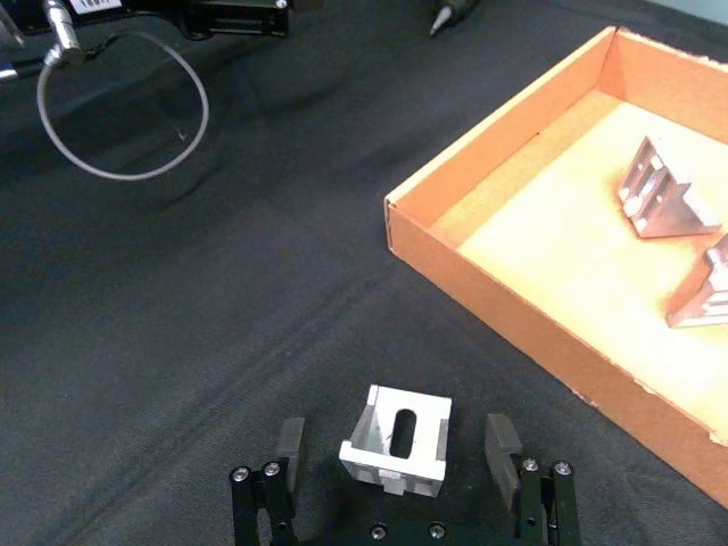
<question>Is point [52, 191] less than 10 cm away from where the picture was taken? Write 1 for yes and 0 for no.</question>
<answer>0</answer>
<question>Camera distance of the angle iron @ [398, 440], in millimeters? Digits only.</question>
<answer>186</answer>
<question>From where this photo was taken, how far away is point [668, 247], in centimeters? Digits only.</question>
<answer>22.9</answer>
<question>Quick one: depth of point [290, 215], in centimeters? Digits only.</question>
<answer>26.2</answer>
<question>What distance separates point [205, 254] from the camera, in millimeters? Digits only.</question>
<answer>251</answer>
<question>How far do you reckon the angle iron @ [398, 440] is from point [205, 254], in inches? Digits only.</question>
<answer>5.7</answer>
